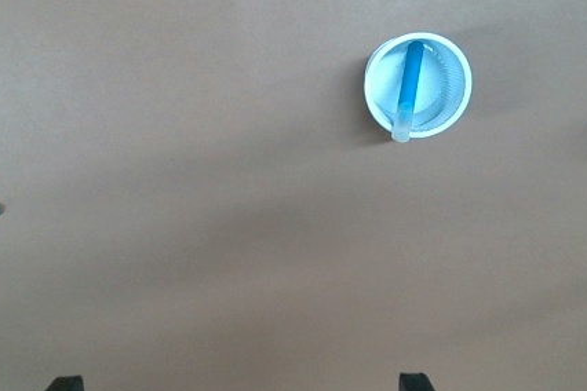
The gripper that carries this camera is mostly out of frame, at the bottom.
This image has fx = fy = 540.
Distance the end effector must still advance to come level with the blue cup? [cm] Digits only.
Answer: 38.5
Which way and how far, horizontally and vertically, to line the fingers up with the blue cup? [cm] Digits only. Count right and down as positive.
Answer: [+18.2, -12.8]
